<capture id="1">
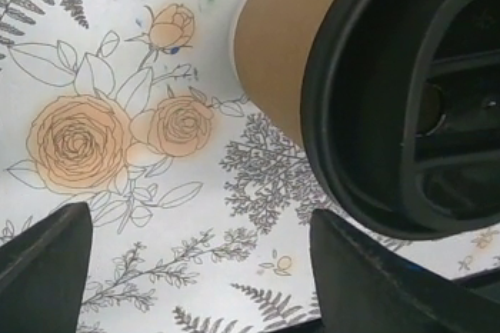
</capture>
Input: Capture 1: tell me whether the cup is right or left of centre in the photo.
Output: right
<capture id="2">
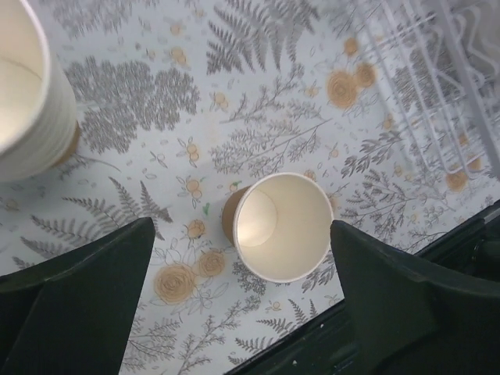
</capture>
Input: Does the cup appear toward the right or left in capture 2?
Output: left
